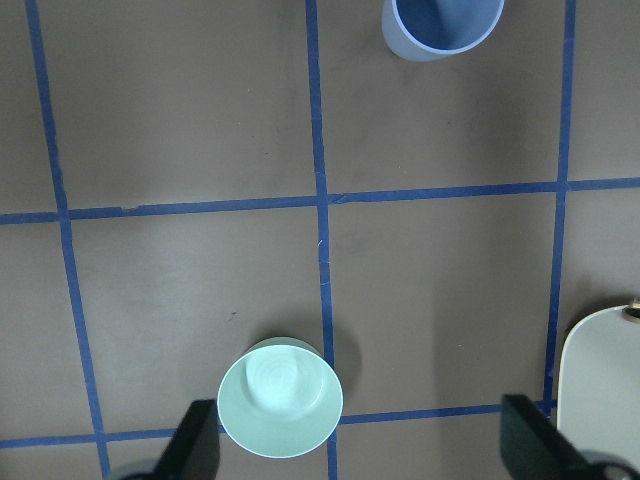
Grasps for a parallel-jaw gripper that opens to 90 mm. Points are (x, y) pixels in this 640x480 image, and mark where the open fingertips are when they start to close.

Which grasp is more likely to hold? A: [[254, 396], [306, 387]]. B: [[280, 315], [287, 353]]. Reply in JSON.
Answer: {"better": "B", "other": "misses"}

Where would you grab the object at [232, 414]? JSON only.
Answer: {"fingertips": [[315, 388], [350, 389]]}

